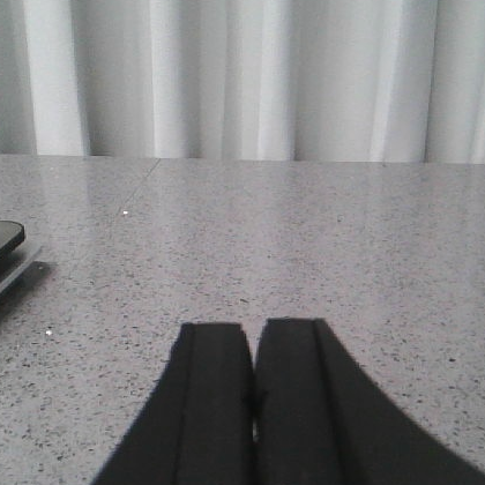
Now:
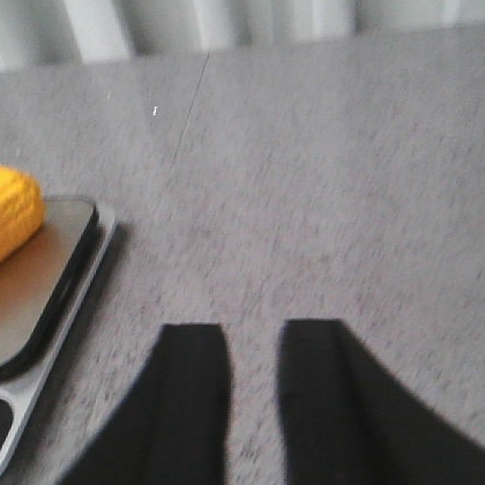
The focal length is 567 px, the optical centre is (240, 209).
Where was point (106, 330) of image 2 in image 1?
[6, 340]
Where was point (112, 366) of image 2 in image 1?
[4, 369]
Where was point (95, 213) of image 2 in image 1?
[22, 232]
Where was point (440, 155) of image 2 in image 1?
[360, 239]
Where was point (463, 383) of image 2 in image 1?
hidden
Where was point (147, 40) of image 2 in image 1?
[103, 146]
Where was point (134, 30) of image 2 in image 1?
[92, 135]
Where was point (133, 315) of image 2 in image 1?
[38, 330]
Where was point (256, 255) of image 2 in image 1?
[177, 294]
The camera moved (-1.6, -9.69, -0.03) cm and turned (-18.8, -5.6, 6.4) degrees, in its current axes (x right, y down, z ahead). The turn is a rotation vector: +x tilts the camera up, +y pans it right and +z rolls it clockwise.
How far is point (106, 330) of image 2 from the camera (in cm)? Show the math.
Match in image 1: (6, 340)
Lens distortion: small
With the camera's turn undone = (6, 340) rotated by (18.8, 5.6, -6.4) degrees = (79, 171)
Disparity in y = 171 - 330 = -159 px
Pixels from centre = 171 - 209 = -38 px
Depth = (focal length * move down - pixels from centre * move ahead) / disparity = (567 * (-9.69) - (-38) * (-0.03)) / (-159) = (-5494.23 - 1.14) / (-159) = -5495.37 / (-159) = 34.6 cm
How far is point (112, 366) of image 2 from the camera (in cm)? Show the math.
Match in image 1: (4, 369)
Lens distortion: small
With the camera's turn undone = (4, 369) rotated by (18.8, 5.6, -6.4) degrees = (83, 197)
Disparity in y = 197 - 366 = -169 px
Pixels from centre = 197 - 209 = -12 px
Depth = (focal length * move down - pixels from centre * move ahead) / disparity = (567 * (-9.69) - (-12) * (-0.03)) / (-169) = (-5494.23 - 0.36) / (-169) = -5494.59 / (-169) = 32.5 cm
